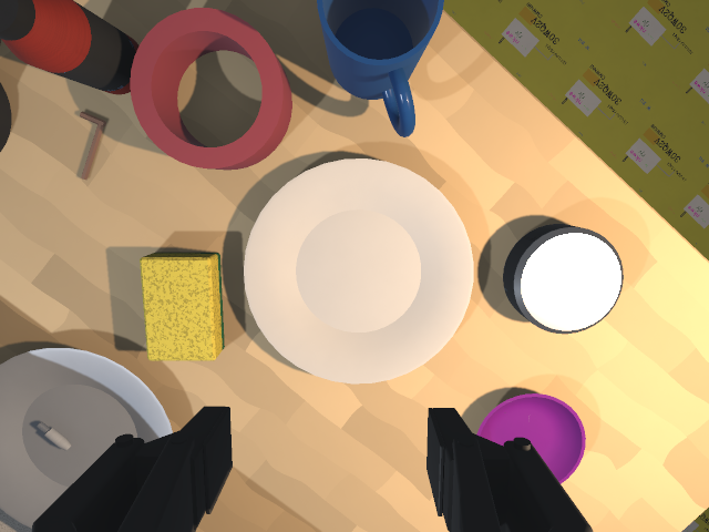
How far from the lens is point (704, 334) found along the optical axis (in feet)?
1.314

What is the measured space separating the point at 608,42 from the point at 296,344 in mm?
1246

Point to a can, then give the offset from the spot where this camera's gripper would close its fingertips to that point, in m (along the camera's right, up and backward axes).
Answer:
[563, 277], offset (0.168, 0.048, -0.200)

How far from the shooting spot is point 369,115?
36.7 cm

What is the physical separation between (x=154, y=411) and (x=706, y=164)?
1.462 metres

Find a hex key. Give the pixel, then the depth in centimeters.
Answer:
(94,141), 36.6 centimeters

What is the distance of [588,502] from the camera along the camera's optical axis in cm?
43.0

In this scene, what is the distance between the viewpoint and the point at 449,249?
0.373 metres

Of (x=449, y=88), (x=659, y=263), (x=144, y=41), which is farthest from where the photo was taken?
(x=659, y=263)

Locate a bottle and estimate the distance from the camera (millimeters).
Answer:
(69,42), 270 millimeters

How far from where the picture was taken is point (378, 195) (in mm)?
369

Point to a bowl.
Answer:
(542, 428)

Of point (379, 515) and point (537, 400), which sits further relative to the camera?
point (379, 515)

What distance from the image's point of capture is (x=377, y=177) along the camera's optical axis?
14.21 inches

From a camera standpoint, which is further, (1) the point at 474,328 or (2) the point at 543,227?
(1) the point at 474,328

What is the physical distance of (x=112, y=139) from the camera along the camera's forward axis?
0.370 m

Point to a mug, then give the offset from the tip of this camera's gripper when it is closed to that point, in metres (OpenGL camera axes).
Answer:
[379, 40], offset (0.027, 0.229, -0.198)

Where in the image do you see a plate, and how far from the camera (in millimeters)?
(358, 270), 386 millimeters

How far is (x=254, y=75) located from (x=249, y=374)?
0.812 ft

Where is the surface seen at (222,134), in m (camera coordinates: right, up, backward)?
(-0.106, 0.105, -0.369)

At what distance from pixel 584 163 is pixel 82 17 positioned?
1.205 ft

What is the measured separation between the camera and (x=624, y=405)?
1.353ft

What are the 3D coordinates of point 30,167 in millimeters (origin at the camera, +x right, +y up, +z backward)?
(-262, 79, -374)
